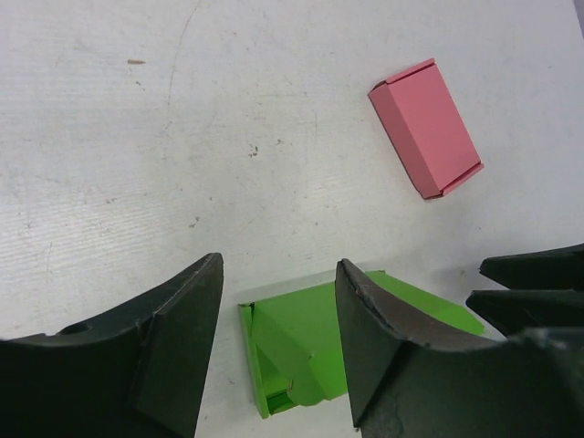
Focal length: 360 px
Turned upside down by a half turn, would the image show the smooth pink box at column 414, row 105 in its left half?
yes
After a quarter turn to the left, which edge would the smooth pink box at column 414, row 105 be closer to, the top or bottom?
top
